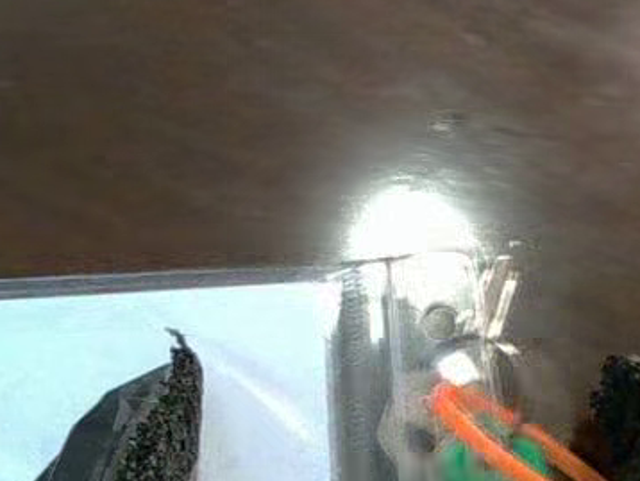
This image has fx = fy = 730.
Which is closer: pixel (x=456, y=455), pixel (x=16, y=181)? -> Pixel (x=456, y=455)
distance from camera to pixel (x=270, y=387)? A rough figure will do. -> Approx. 5 inches
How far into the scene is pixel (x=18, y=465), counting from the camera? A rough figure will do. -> Approx. 4 inches
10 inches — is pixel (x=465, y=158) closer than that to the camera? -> Yes
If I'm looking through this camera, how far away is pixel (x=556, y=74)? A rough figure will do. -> Approx. 6 inches
